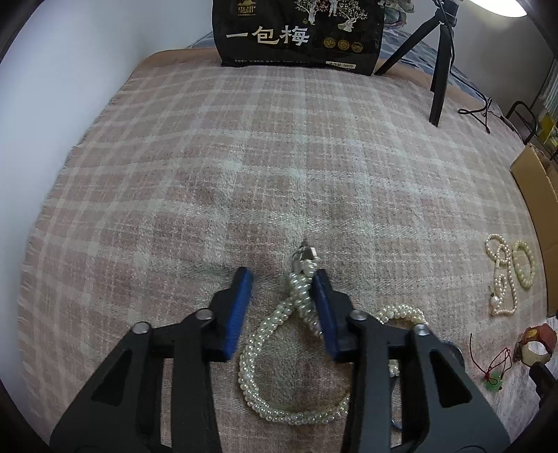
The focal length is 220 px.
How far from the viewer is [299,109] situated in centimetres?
19.0

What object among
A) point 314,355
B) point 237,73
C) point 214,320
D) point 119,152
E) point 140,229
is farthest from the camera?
point 237,73

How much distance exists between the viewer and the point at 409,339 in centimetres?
6.2

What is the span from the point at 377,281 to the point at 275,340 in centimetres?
6.9

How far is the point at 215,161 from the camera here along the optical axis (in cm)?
15.5

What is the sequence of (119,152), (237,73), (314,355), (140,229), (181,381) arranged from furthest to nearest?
(237,73) > (119,152) > (140,229) > (314,355) > (181,381)

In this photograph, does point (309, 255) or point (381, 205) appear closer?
point (309, 255)

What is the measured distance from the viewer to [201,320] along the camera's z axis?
74 mm

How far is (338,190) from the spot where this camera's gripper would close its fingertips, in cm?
7.1

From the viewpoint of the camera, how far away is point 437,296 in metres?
0.11

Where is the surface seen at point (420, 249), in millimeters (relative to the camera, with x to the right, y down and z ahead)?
(98, 21, 127)

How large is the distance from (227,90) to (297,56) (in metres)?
0.12

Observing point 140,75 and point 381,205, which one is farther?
point 140,75

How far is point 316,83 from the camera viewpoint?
22.1 cm

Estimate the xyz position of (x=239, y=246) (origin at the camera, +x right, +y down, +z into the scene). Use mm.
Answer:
(-24, 16, 125)

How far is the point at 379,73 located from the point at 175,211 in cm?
35.8

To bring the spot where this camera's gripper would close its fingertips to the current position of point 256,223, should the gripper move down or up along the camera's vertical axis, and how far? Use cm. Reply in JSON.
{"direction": "up", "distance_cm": 3.3}

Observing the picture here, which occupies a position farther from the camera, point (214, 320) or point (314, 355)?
point (314, 355)

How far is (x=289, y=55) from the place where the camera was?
0.23 meters

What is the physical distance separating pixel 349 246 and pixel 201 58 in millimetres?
364

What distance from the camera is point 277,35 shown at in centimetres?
20.6

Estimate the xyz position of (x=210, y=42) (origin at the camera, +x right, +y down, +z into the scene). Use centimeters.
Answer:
(-17.6, -44.8, 38.2)

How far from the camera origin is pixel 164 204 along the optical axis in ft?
0.45

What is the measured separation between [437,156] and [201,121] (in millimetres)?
240

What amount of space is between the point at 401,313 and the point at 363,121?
0.17 meters

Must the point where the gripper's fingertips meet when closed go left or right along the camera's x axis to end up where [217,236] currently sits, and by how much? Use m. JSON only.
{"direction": "left", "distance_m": 0.038}

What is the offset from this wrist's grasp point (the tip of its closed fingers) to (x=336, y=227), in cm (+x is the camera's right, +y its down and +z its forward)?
(3.6, -3.0, 0.2)
